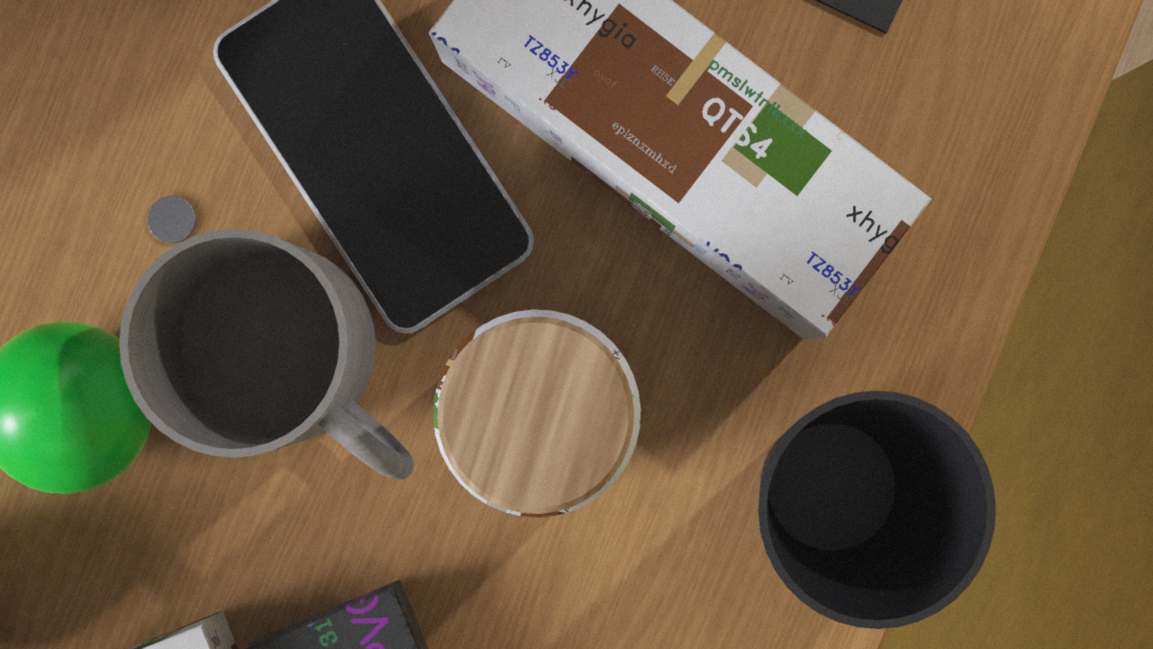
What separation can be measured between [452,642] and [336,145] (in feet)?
0.677

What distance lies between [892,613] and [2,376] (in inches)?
13.26

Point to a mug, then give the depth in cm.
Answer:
(253, 350), 71.1 cm

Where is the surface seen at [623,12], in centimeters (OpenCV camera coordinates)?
(1.8, -11.6, 65.1)

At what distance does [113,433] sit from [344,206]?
12.9 centimetres

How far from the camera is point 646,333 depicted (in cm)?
71.6

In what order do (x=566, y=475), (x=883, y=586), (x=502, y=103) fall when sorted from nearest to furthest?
(x=566, y=475), (x=883, y=586), (x=502, y=103)

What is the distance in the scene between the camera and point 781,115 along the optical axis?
65.0cm

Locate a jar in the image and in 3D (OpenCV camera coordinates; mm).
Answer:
[537,413], at (-13, 29, 570)

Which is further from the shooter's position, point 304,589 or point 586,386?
point 304,589

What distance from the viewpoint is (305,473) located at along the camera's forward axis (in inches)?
28.13

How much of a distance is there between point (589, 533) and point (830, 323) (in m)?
0.139

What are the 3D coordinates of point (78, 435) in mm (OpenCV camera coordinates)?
(-185, 41, 652)

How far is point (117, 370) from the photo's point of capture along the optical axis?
2.180 feet

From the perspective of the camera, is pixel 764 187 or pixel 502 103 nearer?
pixel 764 187

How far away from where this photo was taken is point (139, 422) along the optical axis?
0.671 meters

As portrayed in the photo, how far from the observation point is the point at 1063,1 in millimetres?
718

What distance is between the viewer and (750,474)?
2.344ft

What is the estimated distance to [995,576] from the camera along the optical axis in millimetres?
1286
